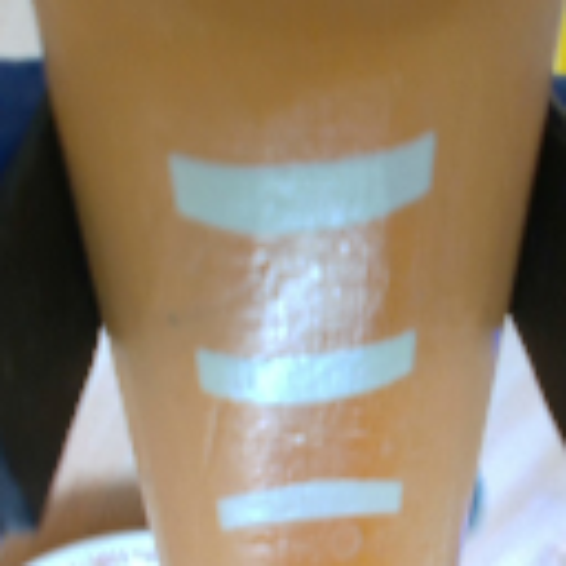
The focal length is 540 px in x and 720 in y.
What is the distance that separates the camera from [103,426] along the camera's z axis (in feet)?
0.921

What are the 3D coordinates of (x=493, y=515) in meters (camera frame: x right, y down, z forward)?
(0.143, 0.119, 0.376)

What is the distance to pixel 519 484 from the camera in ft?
1.195

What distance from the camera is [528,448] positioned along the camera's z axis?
0.348 meters

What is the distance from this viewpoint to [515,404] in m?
0.328

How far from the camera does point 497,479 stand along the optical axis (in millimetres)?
358

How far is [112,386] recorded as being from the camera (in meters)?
0.270

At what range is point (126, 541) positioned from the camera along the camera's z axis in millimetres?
295

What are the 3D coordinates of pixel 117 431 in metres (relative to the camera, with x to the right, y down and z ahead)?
(-0.086, 0.058, 0.284)

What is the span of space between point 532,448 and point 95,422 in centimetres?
26.4

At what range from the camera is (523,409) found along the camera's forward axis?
0.331 meters
